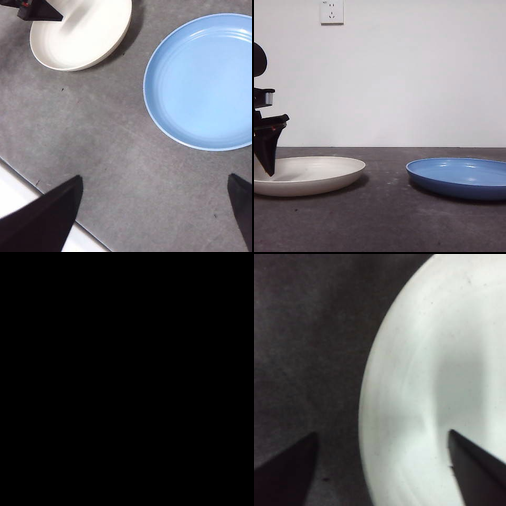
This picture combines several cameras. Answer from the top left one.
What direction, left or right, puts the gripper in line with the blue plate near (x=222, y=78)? Right
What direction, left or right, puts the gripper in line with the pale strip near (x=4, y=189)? Left
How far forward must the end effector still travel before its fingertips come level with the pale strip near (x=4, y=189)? ~21.0 centimeters
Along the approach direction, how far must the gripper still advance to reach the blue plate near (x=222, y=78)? ~22.7 centimeters
